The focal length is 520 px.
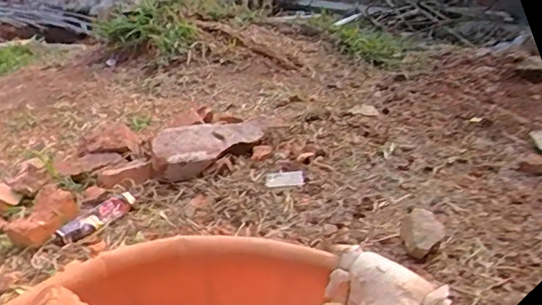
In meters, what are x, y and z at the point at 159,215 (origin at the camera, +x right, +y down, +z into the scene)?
(-0.146, 0.083, 0.686)

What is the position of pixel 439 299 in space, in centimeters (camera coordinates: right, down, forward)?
(11.1, 9.7, 34.4)

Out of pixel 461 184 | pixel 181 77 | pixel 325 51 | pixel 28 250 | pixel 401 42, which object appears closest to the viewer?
pixel 28 250

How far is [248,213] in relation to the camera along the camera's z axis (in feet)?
2.232

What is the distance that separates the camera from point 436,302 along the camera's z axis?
34.5 centimetres

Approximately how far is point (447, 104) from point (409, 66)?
23.6 centimetres

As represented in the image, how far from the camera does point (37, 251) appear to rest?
0.631 meters

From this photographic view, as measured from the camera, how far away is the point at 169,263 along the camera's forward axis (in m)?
0.405

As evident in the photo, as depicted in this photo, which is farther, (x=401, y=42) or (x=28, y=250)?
(x=401, y=42)

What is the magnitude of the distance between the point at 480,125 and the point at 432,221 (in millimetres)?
369

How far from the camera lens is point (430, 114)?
93.7cm

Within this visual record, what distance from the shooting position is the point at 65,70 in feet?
4.433

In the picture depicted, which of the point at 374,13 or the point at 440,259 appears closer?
the point at 440,259

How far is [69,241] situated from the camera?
0.643 m

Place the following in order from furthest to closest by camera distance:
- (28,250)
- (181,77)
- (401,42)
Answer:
1. (401,42)
2. (181,77)
3. (28,250)

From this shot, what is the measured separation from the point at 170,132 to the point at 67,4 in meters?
1.950

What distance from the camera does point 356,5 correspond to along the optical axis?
6.507 feet

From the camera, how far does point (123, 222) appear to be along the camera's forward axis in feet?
2.252

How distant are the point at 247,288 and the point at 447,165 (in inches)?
17.88

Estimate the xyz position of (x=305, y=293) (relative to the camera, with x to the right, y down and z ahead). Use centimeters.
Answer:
(2.6, 10.6, 39.5)

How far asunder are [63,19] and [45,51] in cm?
64.2

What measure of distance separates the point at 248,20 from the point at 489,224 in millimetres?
904

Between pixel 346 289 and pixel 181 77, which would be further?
pixel 181 77
